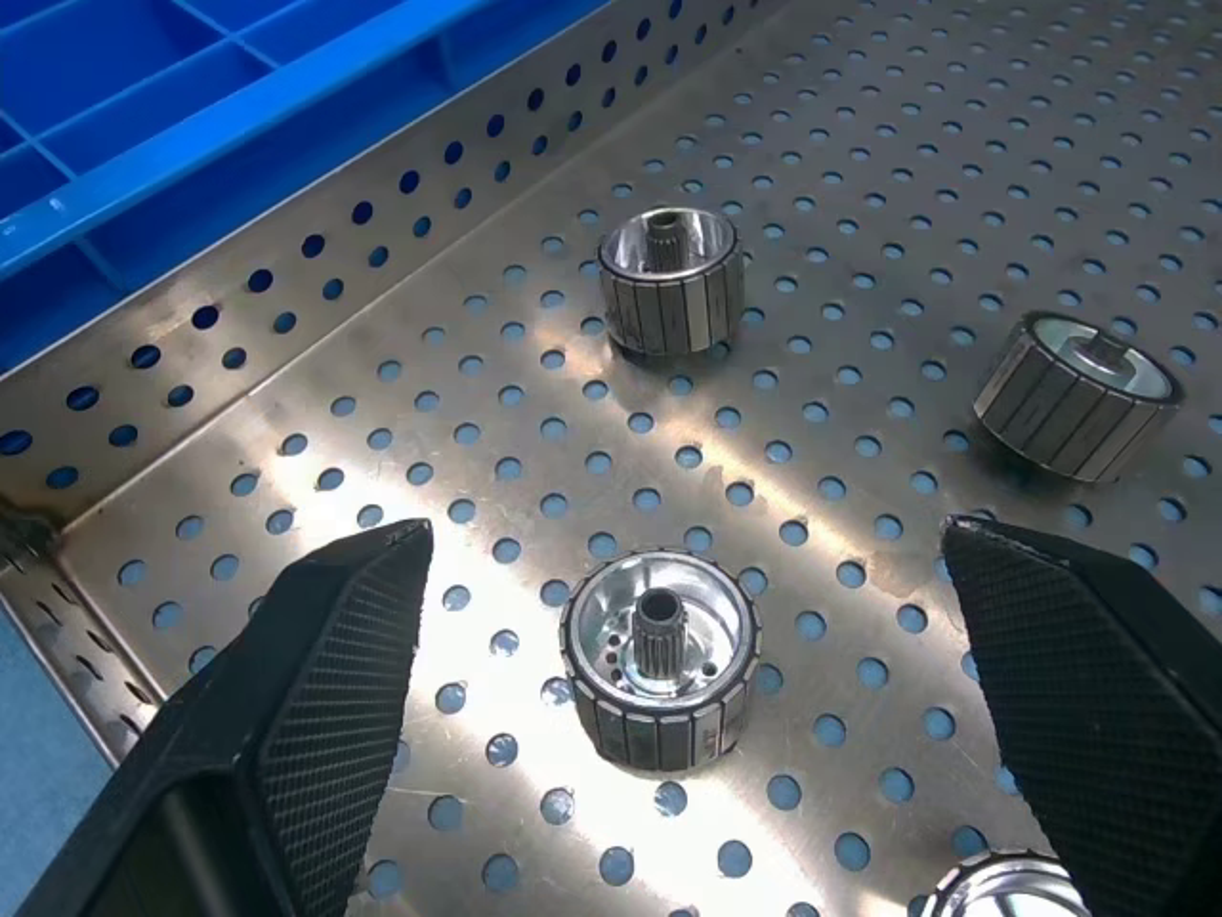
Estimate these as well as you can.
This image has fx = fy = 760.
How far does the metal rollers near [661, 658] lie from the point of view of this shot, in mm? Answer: Approx. 146 mm.
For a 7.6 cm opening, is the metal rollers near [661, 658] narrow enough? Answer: Yes.
